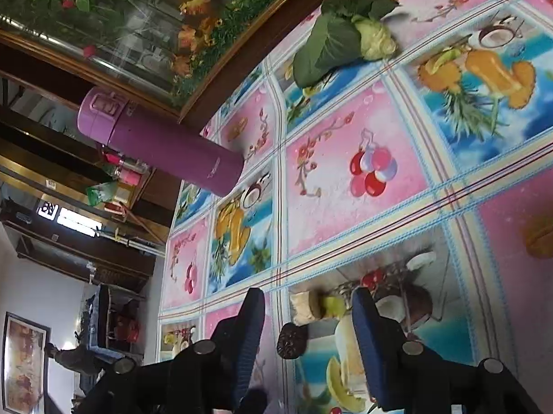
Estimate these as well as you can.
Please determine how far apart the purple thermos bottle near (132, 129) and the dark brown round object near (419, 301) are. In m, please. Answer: 0.320 m
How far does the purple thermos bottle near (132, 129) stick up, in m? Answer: 0.211 m
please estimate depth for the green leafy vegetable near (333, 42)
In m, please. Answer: 0.223 m
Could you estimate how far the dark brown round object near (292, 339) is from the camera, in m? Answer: 0.181 m
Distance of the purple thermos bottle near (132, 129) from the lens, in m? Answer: 0.254 m
